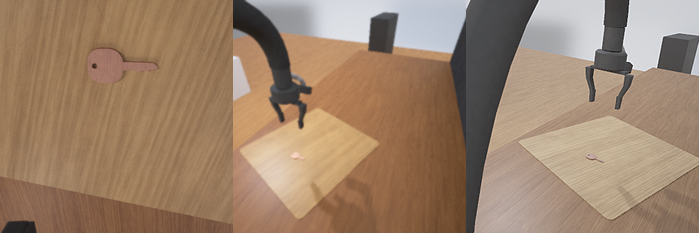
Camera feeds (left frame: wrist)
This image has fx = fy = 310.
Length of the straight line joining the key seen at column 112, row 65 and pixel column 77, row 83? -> I get 3.2 centimeters.
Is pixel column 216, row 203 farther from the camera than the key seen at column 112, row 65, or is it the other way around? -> It's pixel column 216, row 203.
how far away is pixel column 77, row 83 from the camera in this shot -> 23.9 centimeters from the camera.
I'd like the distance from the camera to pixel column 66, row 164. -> It's about 27.2 centimeters away.
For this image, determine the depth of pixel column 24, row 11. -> That's 21.9 centimeters.
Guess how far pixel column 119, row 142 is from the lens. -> I'd say 26.0 centimeters.
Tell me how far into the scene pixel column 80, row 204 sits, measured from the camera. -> It's about 29.4 centimeters away.
